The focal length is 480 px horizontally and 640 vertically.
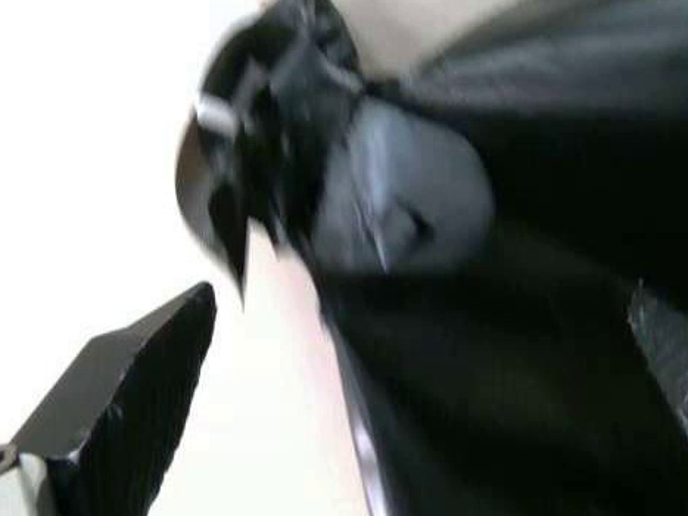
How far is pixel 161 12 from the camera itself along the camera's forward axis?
216 mm

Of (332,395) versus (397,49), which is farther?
(332,395)

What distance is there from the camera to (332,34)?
6.77 inches

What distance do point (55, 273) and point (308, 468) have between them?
0.578 feet

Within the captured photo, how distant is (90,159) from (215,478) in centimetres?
17.1

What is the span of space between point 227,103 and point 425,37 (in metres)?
0.08

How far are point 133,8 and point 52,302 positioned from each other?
6.34 inches

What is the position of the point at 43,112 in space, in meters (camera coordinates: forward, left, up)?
(0.253, 0.152, 0.055)

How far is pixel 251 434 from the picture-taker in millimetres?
298

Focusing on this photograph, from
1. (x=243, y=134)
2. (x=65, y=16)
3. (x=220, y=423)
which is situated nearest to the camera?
(x=243, y=134)

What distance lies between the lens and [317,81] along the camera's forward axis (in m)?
0.17

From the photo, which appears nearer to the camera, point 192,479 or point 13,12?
point 13,12

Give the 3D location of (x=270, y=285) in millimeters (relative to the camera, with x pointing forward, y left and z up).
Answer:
(253, 38, -11)

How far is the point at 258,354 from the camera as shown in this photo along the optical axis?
0.27 m

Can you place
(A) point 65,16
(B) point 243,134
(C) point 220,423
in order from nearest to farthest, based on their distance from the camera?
(B) point 243,134, (A) point 65,16, (C) point 220,423

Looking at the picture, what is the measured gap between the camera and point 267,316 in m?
0.26

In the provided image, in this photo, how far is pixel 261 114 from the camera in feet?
0.57

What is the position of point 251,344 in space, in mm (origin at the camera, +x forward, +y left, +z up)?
(271, 52, -37)

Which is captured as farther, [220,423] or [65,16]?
[220,423]

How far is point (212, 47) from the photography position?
0.21 metres

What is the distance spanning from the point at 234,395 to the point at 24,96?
0.529 ft

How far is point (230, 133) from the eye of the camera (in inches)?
6.90

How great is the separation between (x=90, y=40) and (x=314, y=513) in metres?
0.24
